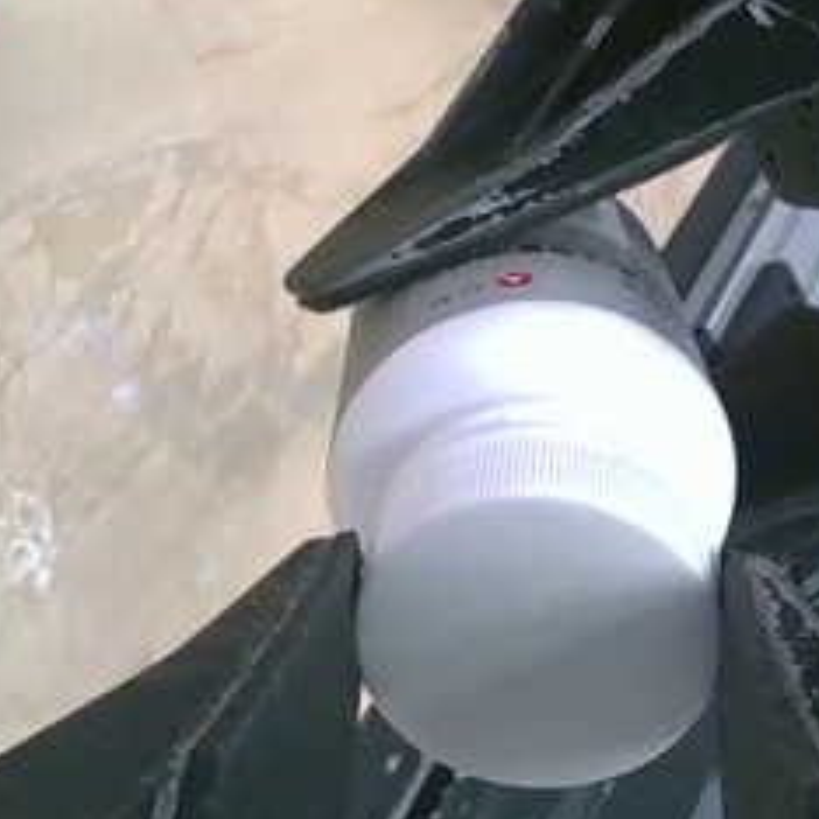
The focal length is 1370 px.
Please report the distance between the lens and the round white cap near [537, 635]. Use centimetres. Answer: I'd say 14.1 cm.
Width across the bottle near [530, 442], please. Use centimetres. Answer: The bottle near [530, 442]: about 4.3 cm.
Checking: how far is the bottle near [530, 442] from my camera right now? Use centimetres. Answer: About 14.0 cm from the camera.
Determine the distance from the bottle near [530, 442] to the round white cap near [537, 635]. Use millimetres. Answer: About 20 mm apart.
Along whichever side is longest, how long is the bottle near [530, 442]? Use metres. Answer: It's 0.064 m long.
